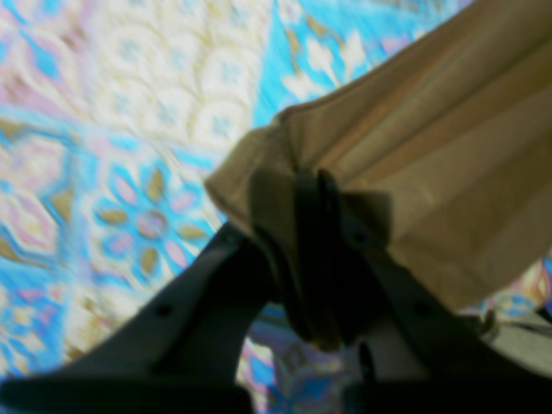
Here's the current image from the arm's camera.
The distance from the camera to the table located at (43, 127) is 182 millimeters.
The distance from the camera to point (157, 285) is 183 millimeters.
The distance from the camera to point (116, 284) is 186 millimeters.
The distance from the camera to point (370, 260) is 80 millimeters.
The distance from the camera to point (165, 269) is 181 millimeters.
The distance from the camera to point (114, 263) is 184 millimeters.
